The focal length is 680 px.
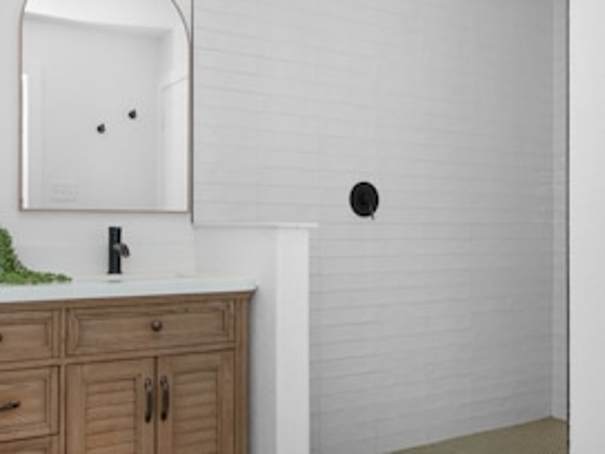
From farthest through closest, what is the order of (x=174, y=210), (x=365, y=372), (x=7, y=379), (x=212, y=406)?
(x=365, y=372) > (x=174, y=210) > (x=212, y=406) > (x=7, y=379)

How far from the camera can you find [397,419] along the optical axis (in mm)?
3463

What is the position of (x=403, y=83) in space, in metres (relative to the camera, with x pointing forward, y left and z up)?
(3.57, -0.52, 0.75)

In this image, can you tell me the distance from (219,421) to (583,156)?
59.2 inches

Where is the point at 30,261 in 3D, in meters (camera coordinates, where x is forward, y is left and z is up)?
(2.56, 1.03, -0.13)

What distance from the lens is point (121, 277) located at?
2.60 meters

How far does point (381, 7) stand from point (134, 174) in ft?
5.19

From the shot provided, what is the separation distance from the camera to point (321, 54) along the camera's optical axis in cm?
330

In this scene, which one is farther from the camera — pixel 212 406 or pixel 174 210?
pixel 174 210

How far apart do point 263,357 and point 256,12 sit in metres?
1.57

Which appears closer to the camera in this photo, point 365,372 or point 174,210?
point 174,210

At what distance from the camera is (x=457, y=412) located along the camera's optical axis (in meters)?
3.67

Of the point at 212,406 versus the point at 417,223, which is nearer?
the point at 212,406

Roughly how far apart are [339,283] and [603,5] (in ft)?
5.68

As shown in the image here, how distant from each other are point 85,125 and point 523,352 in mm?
2715

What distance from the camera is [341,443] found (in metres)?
3.28

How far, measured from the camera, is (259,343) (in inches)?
99.6

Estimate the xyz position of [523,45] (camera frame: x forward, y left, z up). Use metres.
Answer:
(4.00, -1.29, 1.06)

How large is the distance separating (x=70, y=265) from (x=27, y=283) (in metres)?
0.51

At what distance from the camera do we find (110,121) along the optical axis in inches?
108

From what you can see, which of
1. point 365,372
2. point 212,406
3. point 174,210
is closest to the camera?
point 212,406

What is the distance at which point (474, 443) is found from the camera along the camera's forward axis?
354cm

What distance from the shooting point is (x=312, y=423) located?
10.6ft
